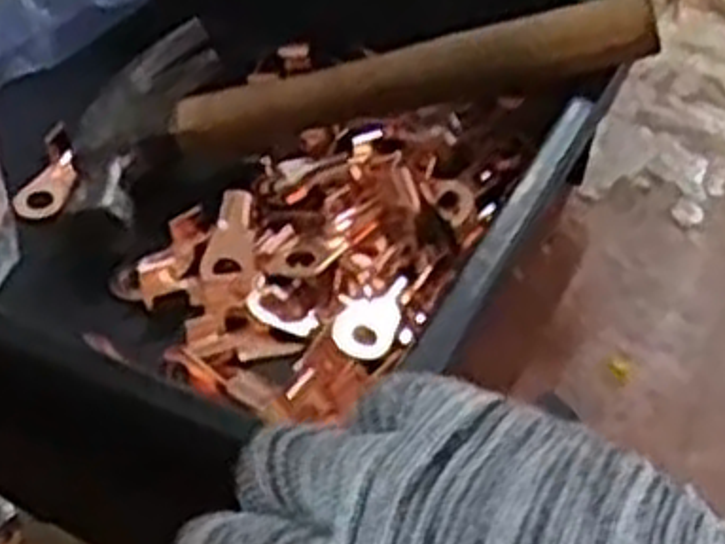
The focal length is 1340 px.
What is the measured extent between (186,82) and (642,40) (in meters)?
0.179

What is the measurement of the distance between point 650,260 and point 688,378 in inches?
2.25

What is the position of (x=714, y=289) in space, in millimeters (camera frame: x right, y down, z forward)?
(128, 6, 485)

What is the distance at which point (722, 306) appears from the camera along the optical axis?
480mm

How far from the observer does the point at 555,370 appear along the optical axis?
0.461 m

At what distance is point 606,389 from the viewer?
0.455 metres

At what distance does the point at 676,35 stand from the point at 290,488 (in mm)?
435

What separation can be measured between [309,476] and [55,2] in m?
0.382

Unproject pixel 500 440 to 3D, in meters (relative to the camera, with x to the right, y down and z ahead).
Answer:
(0.024, 0.029, 0.232)

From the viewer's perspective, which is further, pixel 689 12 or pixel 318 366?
pixel 689 12

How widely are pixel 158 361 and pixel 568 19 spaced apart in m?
0.180

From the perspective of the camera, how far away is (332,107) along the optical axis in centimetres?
49.1

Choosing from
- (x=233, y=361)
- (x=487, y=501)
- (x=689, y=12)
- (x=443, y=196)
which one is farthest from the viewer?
(x=689, y=12)

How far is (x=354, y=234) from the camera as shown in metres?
0.480

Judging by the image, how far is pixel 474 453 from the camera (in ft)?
0.752

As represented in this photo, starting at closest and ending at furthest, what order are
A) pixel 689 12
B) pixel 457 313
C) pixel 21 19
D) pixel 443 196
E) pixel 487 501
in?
pixel 487 501 < pixel 457 313 < pixel 443 196 < pixel 21 19 < pixel 689 12

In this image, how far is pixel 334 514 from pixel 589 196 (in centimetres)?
31.9

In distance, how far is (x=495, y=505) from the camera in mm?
220

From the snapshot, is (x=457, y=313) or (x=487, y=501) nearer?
(x=487, y=501)

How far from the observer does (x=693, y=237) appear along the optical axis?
507 millimetres

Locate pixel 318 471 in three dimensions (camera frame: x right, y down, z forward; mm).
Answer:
(-7, 33, 227)

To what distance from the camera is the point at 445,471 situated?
0.226 metres

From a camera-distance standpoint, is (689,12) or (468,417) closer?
(468,417)
